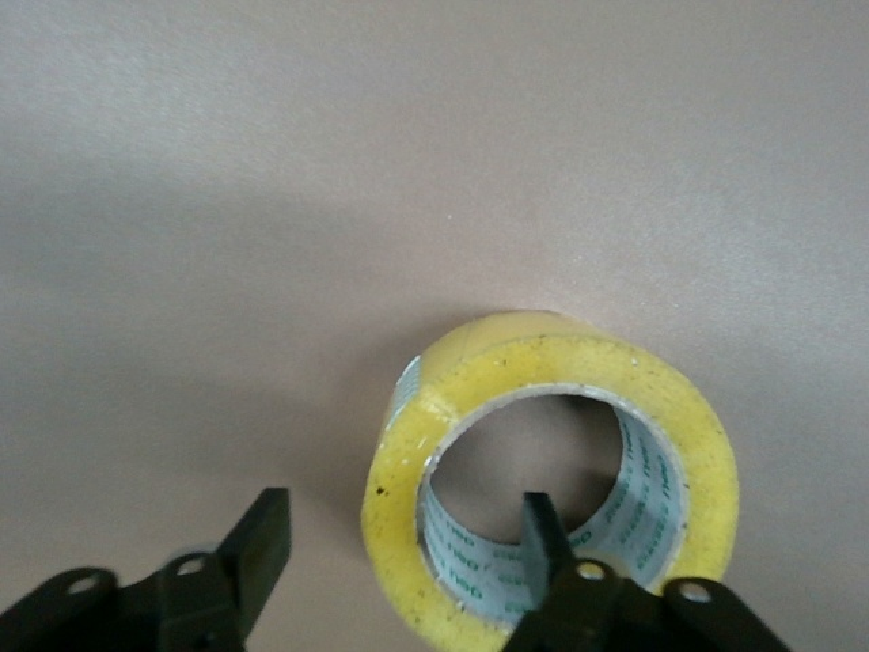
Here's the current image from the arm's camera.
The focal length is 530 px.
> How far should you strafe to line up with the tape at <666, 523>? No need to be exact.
right by 3 inches
